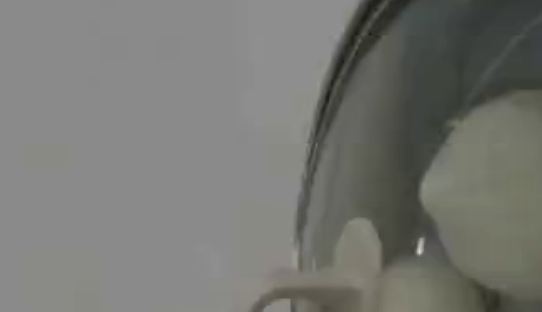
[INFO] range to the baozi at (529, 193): 0.200 m
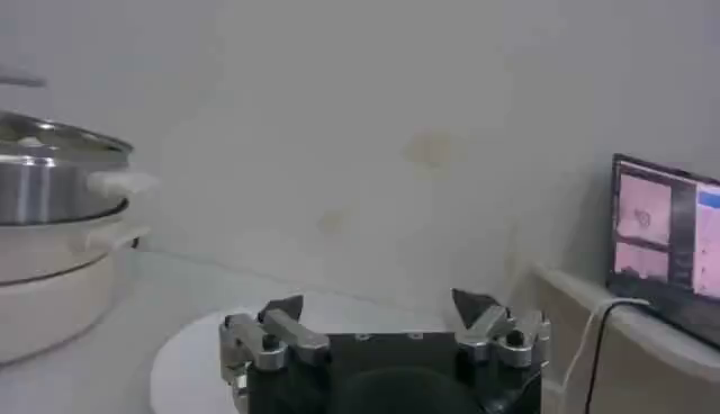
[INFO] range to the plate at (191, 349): 0.421 m
